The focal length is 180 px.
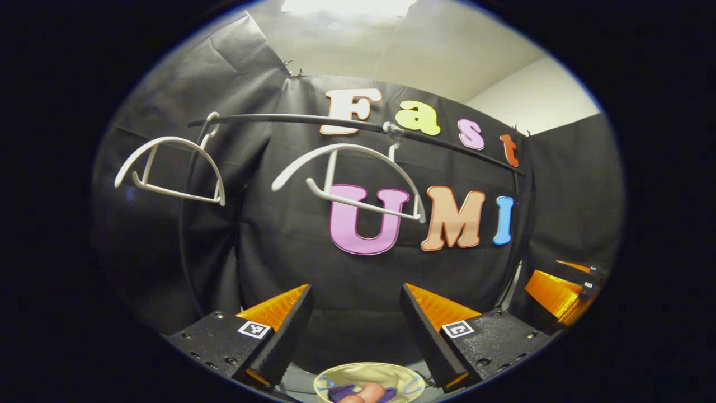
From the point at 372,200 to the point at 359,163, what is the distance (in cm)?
16.7

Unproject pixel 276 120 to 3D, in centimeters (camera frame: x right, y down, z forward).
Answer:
(-14.2, -16.8, 26.0)

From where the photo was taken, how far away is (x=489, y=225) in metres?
0.65

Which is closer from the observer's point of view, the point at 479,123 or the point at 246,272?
the point at 246,272

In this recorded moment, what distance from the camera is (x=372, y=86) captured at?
2.424 ft

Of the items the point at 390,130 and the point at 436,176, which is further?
the point at 436,176

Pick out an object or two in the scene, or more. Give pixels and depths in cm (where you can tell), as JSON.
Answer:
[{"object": "pale round laundry hamper", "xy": [335, 376]}, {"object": "black rail", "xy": [279, 118], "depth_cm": 25.7}]

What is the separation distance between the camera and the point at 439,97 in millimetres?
757

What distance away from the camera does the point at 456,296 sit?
58.0 cm

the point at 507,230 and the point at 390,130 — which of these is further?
the point at 507,230

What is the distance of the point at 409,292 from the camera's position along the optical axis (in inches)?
5.05

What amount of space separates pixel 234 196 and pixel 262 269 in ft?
1.07

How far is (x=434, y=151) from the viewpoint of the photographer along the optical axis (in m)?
0.67

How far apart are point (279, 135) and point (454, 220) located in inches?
31.71

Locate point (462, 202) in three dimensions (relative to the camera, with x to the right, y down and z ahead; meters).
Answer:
(0.431, -0.011, 0.644)

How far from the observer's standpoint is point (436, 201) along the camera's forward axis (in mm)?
629

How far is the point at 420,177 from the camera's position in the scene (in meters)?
0.65

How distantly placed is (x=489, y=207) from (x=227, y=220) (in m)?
1.09
